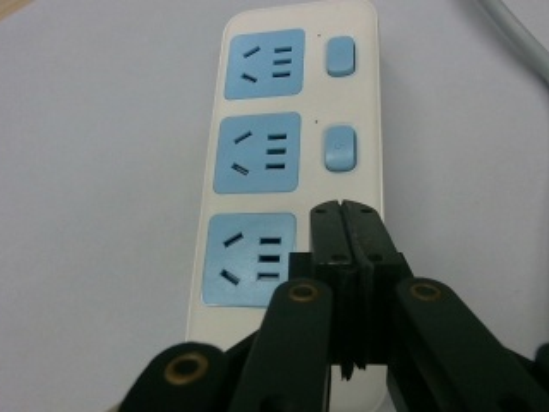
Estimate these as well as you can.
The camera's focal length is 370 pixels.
> Does the point at 392,127 sit beyond the 32 cm mark from the camera? Format: JSON
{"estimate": false}
> Please tell me the depth of the point at 283,260 as seen from the camera. Report lengths in cm. Format: JSON
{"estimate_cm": 13.2}
> whats closer to the camera the point at 35,292 or the point at 500,174
Format: JSON
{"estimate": "point at 500,174"}
